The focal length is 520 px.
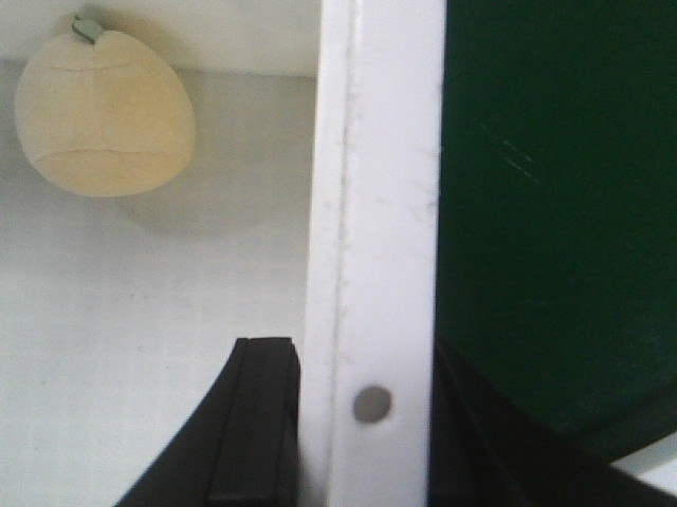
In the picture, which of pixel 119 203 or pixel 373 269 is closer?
pixel 373 269

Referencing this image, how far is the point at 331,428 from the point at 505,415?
0.089 feet

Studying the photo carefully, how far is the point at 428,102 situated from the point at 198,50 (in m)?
0.221

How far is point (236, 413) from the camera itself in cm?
8.5

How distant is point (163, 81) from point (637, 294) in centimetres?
30.9

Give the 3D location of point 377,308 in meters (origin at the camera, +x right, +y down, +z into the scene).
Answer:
(0.006, 0.011, 0.078)

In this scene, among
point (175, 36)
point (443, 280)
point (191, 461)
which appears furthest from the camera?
point (443, 280)

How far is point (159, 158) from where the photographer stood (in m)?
0.243

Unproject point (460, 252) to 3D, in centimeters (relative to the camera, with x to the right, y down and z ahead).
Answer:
(8.1, 1.1, 34.7)

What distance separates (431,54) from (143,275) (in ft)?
0.799

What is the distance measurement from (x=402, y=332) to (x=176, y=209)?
0.241 metres

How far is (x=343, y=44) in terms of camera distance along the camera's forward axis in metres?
0.084

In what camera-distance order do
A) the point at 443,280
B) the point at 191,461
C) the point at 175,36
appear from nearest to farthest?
the point at 191,461 → the point at 175,36 → the point at 443,280

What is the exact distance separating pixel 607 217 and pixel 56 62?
1.080 feet

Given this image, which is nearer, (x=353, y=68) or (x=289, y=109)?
(x=353, y=68)

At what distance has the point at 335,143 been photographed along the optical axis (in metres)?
0.083

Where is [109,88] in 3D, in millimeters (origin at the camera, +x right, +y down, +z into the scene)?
(-97, -63, 224)

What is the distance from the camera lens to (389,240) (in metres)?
0.080

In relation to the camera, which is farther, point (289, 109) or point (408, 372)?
point (289, 109)

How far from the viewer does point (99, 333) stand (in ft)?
0.933

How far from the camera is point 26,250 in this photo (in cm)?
28.9

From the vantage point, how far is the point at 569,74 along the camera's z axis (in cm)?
34.2

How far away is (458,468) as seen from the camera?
76mm
